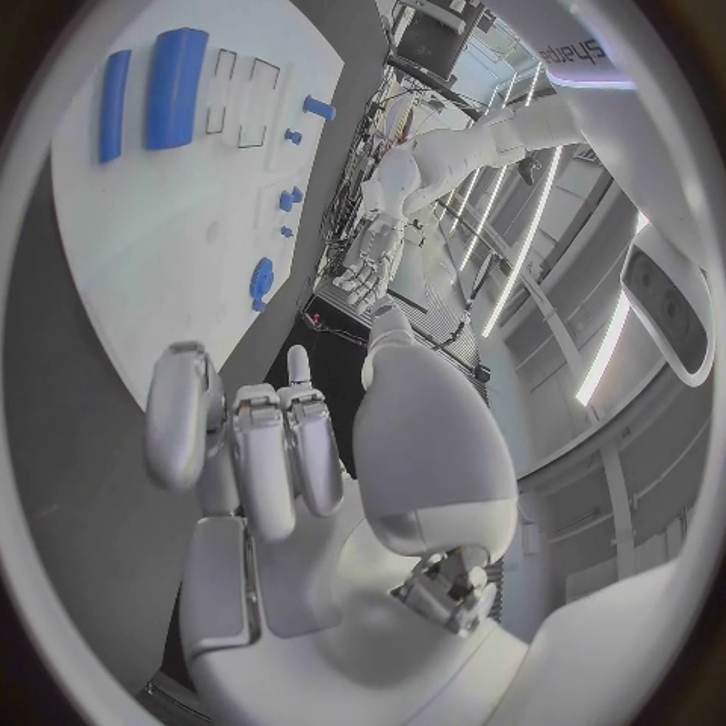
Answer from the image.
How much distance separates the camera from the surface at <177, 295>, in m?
0.14
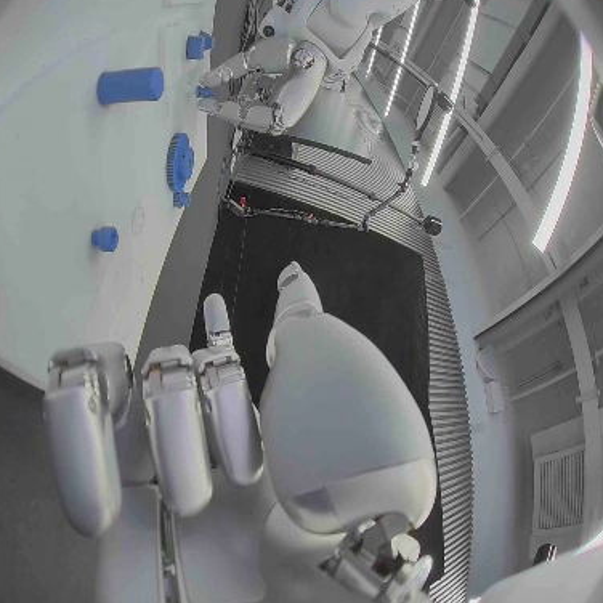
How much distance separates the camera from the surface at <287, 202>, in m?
1.10
